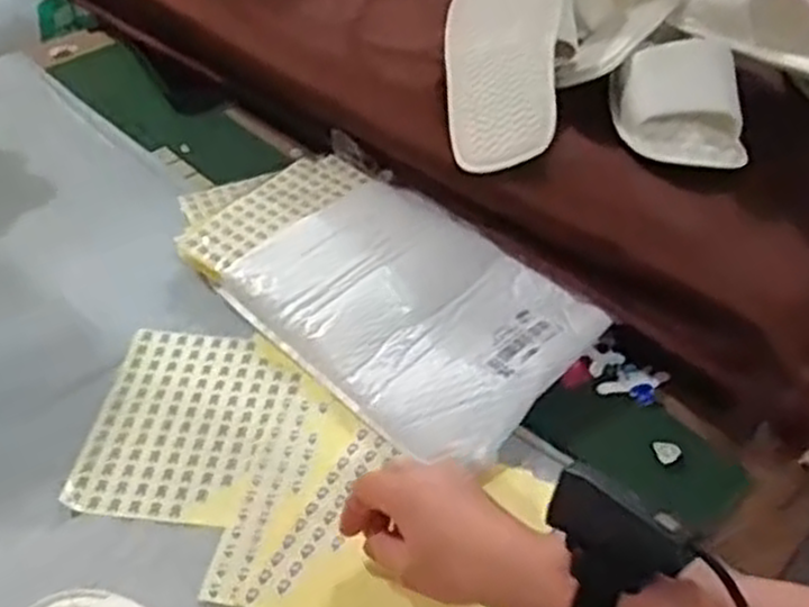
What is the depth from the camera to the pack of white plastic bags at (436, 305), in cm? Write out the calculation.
Edge pixels: (291, 225), (522, 421)
Physical span across the line of sight: about 24.4 cm
Apparent span = sqrt((522 - 291)^2 + (421 - 225)^2) = 303 px
Focal length: about 860 px
Depth = focal length * physical span / apparent span = 860 * 24.4 / 303 = 69.3 cm
